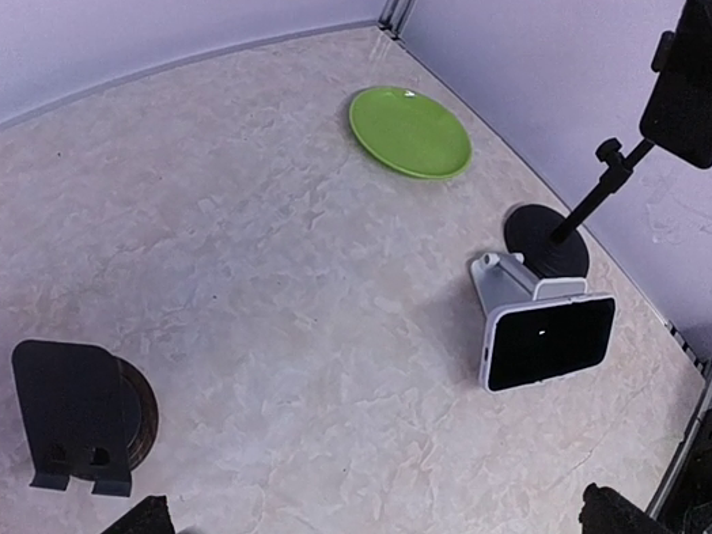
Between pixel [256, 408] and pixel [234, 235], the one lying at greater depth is pixel [234, 235].
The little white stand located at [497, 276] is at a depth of 45.5 cm.
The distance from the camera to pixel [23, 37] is 36.5 cm.
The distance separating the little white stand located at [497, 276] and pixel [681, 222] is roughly 31.7 cm.
